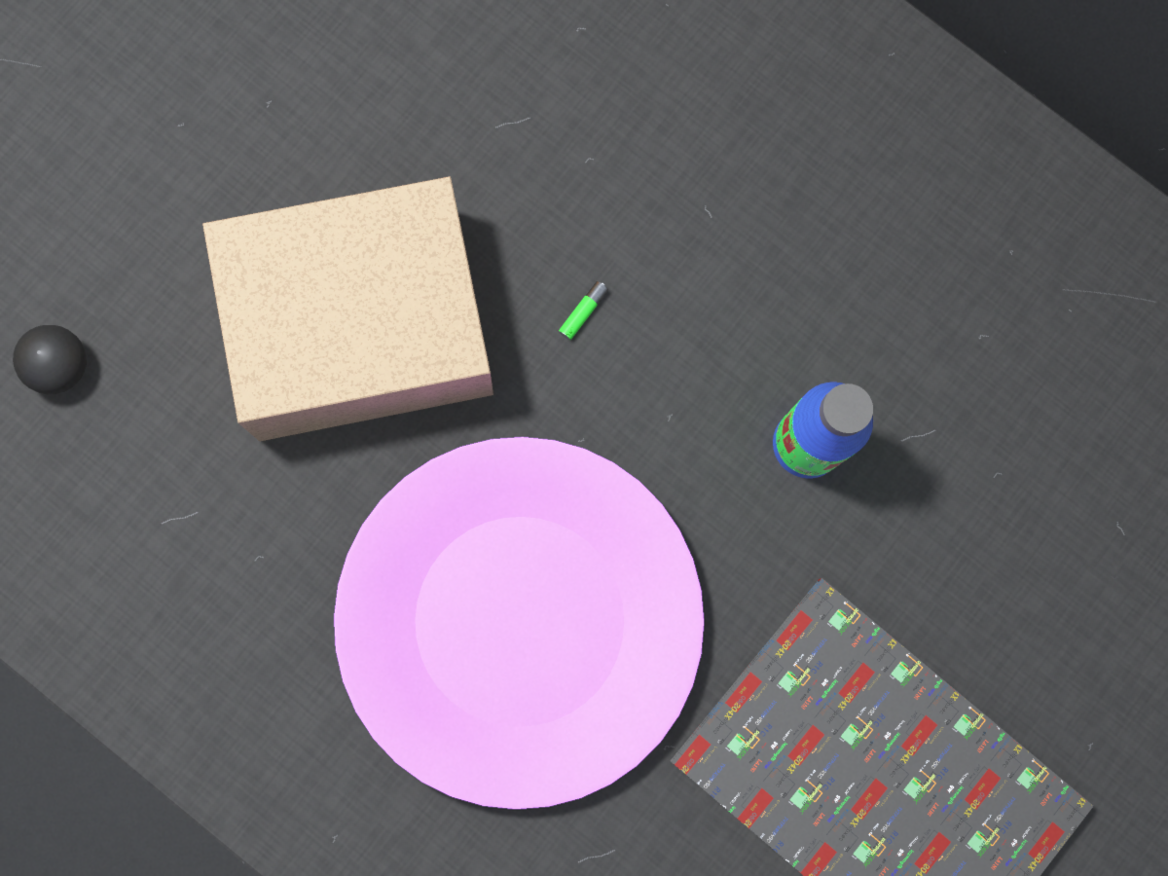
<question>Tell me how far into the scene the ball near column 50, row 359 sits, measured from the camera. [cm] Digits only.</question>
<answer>101.4</answer>
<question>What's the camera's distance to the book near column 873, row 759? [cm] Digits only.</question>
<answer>102.3</answer>
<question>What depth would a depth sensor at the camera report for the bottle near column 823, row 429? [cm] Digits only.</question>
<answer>94.7</answer>
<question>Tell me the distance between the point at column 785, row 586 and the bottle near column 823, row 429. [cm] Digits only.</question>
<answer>14.9</answer>
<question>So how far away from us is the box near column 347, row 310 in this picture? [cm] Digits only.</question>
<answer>99.1</answer>
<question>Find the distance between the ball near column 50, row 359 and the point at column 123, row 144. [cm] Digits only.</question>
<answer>17.1</answer>
